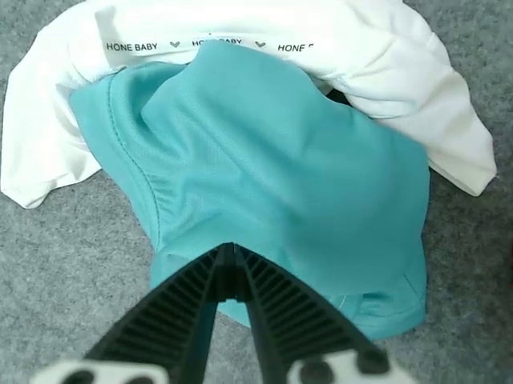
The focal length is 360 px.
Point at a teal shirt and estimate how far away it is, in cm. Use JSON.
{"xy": [225, 148], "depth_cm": 16.2}
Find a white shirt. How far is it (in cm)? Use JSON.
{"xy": [373, 50], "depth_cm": 17.4}
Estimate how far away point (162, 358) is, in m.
0.079
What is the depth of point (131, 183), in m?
0.207
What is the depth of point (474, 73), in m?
0.219
